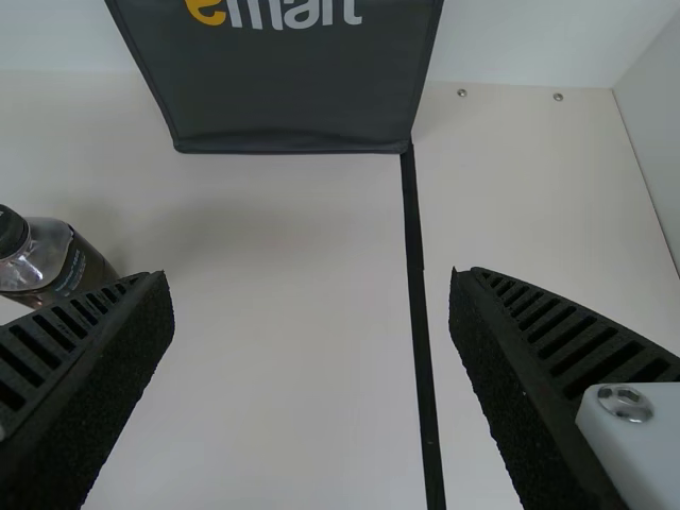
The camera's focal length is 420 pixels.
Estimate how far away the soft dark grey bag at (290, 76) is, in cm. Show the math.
Real span ≈ 28.8 cm
Opposite edges: (145, 76), (424, 76)
Span in pixels = 424 - 145 = 279 px
Distance = focal length × real span / span in pixels = 420 × 28.8 / 279 = 43.4 cm
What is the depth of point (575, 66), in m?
0.573
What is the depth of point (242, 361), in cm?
42.0
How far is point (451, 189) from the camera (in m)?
0.519
